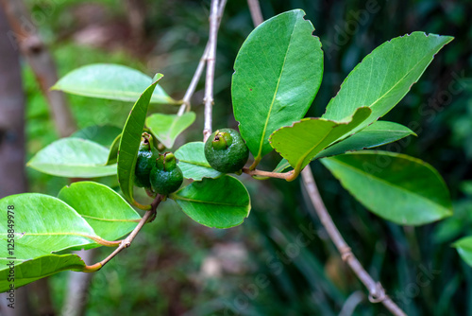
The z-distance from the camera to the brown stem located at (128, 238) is 254 mm.
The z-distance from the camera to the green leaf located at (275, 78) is 274 mm.
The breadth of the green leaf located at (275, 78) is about 37 mm.
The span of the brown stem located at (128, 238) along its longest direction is 41 mm.
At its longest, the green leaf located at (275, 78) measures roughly 68 mm.
